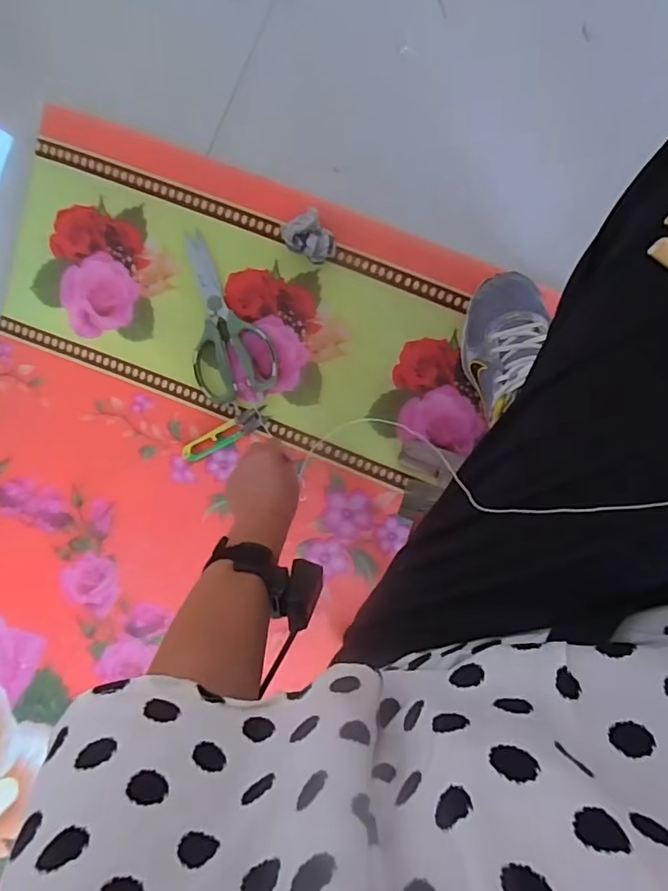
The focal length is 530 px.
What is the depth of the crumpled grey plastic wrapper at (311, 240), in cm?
62.0
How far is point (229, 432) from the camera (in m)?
0.679
